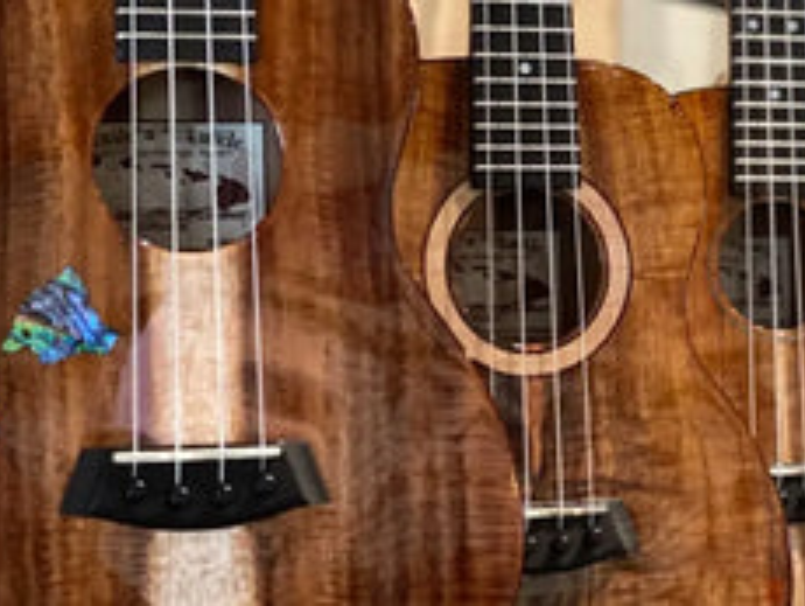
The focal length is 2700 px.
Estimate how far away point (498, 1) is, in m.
1.01
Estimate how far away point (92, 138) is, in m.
0.91
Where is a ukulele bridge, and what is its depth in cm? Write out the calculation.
Location: (194, 485)
Edges: (64, 495), (320, 481)
Apparent span = sqrt((320 - 64)^2 + (495 - 481)^2) = 256 px
True span ≈ 8.5 cm
Distance = focal length * true span / apparent span = 2700 * 8.5 / 256 = 89.6 cm
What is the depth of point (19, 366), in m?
0.89
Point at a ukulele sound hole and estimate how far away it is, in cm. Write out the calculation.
Location: (187, 159)
Edges: (96, 134), (274, 187)
Apparent span = sqrt((274 - 96)^2 + (187 - 134)^2) = 186 px
True span ≈ 6.5 cm
Distance = focal length * true span / apparent span = 2700 * 6.5 / 186 = 94.4 cm
